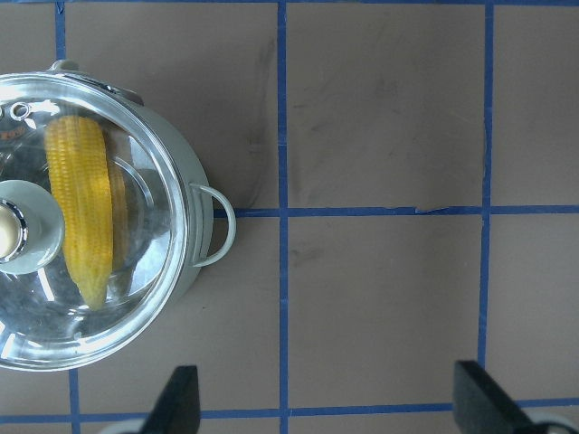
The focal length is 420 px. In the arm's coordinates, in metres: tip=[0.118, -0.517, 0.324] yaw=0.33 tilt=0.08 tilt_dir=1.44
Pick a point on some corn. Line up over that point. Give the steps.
Corn: pixel (73, 137)
Going straight down, the gripper lands at: (293, 260)
Error right in the picture: about -0.197 m
Error up in the picture: about 0.129 m
Picture right, in the arm's axes = (cos(yaw), sin(yaw)) = (cos(0.33), sin(0.33)) = (0.946, 0.324)
Picture up, in the arm's axes = (-sin(yaw), cos(yaw)) = (-0.324, 0.946)
Move = error right * picture right + error up * picture up = -0.197 * (0.946, 0.324) + 0.129 * (-0.324, 0.946) = (-0.228, 0.058) m
New position = tip + move = (0.118, -0.517) + (-0.228, 0.058) = (-0.110, -0.459) m
Distance to move = sqrt((-0.228)^2 + 0.058^2) = 0.235 m
Lined up before moving (within 0.02 m)? 0.235 >= 0.02, so no
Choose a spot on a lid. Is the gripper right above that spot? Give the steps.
Lid: pixel (93, 230)
Going straight down, the gripper lands at: (293, 260)
Error right in the picture: about -0.184 m
Error up in the picture: about 0.045 m
Picture right, in the arm's axes = (cos(yaw), sin(yaw)) = (cos(0.33), sin(0.33)) = (0.946, 0.324)
Picture up, in the arm's axes = (-sin(yaw), cos(yaw)) = (-0.324, 0.946)
Move = error right * picture right + error up * picture up = -0.184 * (0.946, 0.324) + 0.045 * (-0.324, 0.946) = (-0.189, -0.017) m
New position = tip + move = (0.118, -0.517) + (-0.189, -0.017) = (-0.071, -0.534) m
Distance to move = sqrt((-0.189)^2 + (-0.017)^2) = 0.190 m
Lined up (within 0.02 m)? 0.190 >= 0.02, so no
